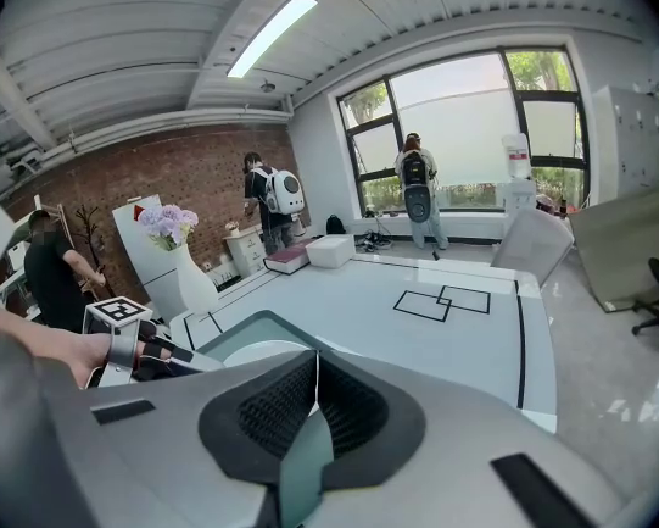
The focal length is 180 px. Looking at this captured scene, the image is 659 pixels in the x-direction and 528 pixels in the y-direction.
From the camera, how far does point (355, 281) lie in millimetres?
471

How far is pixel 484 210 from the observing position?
2115 mm

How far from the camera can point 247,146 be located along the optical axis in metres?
2.738

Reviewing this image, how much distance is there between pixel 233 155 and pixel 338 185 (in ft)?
6.261

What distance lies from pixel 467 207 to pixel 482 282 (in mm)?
2690

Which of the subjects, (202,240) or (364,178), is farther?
(364,178)

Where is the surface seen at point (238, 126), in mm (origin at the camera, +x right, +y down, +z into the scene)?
(-1569, -2406, 2525)

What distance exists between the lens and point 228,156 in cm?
253.1

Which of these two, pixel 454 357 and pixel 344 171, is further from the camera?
pixel 344 171

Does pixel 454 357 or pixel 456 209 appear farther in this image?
pixel 456 209

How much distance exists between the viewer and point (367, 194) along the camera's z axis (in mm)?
3240

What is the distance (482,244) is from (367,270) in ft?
8.430

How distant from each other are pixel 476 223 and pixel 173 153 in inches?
171.47

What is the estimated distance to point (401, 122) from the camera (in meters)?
2.269

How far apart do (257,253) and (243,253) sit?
0.221m

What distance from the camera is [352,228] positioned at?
11.158ft

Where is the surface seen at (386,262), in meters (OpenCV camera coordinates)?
(0.167, -0.004, 0.523)

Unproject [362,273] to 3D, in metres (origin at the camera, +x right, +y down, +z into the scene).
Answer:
(0.090, 0.027, 0.499)

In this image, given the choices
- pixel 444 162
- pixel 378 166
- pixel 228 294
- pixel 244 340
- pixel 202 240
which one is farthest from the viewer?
pixel 378 166

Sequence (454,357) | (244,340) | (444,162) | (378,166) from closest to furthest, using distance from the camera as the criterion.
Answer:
(454,357) < (244,340) < (444,162) < (378,166)

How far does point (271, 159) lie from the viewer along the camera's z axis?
10.203 feet

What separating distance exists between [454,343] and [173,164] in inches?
132.11

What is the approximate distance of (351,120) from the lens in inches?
106.42
